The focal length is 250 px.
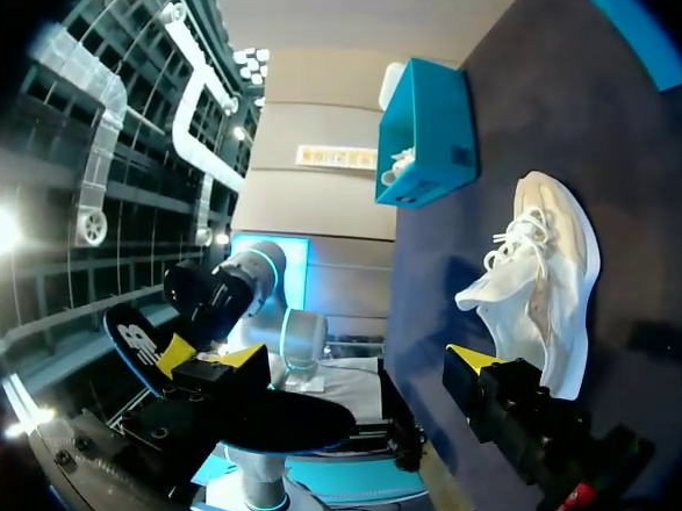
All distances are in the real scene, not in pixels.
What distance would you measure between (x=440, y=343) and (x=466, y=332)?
0.119 meters

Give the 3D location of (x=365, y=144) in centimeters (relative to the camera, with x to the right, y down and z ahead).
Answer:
(23.3, -111.8, 227.9)

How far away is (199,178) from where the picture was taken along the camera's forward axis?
17.562 ft

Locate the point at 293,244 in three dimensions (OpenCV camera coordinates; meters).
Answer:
(-0.382, -0.089, 1.936)

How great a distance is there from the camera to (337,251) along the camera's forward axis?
2.080 meters

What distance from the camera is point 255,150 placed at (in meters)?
2.224

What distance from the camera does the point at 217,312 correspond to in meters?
0.257

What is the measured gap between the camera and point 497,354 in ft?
0.738

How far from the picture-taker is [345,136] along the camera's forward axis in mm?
2280

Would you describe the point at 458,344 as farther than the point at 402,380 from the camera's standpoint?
No

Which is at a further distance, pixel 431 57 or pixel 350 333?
pixel 350 333

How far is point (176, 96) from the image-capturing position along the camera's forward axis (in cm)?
340.1

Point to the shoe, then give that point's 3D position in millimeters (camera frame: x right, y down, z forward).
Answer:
[544,272], at (183, 14, 164)

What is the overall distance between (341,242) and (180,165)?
5188mm

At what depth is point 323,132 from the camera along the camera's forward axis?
7.455 feet

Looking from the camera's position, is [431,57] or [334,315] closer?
[431,57]

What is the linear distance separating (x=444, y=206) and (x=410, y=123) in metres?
0.353

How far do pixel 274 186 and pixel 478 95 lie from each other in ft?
6.629
